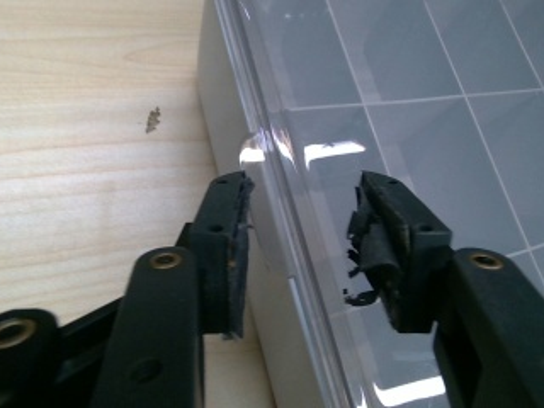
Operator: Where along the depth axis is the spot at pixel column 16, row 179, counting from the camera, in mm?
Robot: 165 mm
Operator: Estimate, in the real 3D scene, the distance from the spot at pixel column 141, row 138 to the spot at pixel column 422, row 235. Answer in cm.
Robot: 15.4 cm
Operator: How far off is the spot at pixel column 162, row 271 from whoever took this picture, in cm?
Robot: 7.2 cm
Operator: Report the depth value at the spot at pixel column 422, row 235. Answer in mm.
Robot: 73 mm
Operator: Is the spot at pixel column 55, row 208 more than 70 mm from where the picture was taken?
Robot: yes
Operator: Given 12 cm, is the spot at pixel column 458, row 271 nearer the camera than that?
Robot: yes
